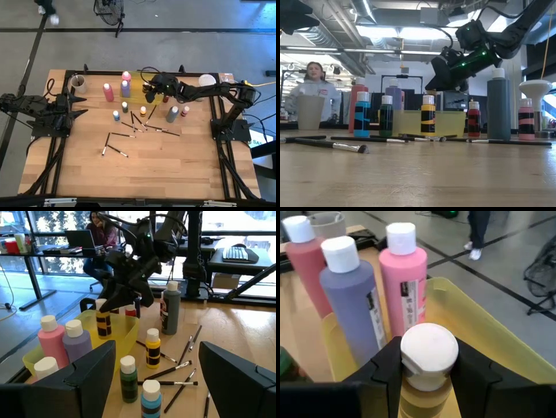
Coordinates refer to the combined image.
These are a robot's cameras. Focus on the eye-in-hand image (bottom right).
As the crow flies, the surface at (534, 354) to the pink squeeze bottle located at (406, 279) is 14.6 cm.
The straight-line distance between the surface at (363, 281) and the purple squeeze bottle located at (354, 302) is 2.2 cm.
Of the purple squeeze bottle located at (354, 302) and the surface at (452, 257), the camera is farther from the surface at (452, 257).
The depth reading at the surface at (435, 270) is 196.7 cm.
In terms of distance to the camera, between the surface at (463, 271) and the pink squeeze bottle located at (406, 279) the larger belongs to the surface at (463, 271).
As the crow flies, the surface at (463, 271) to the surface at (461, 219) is 155.6 cm.
